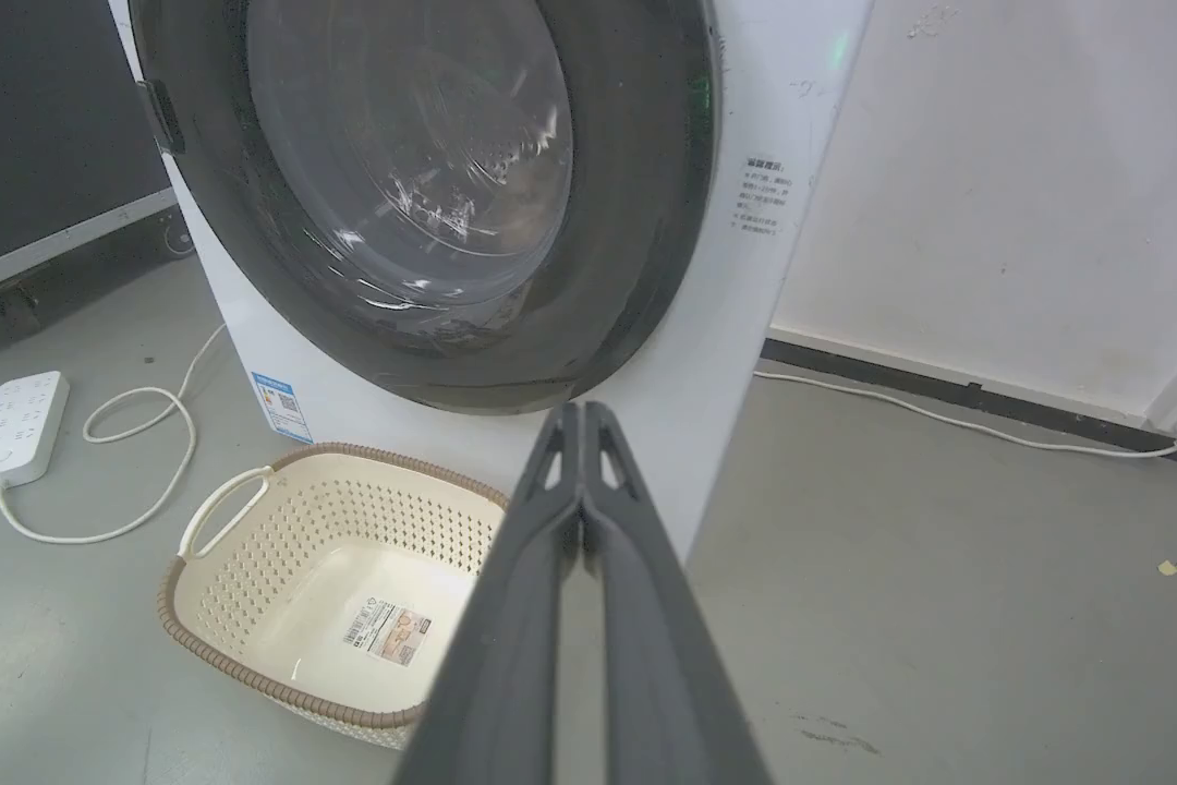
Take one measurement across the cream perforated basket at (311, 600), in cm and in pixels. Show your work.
Real span ≈ 25.6 cm
Edges: (270, 698), (375, 450)
Span in pixels = sqrt((375 - 270)^2 + (698 - 450)^2) = 269 px
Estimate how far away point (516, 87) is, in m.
0.376
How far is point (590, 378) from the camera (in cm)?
42.2
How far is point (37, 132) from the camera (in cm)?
87.1
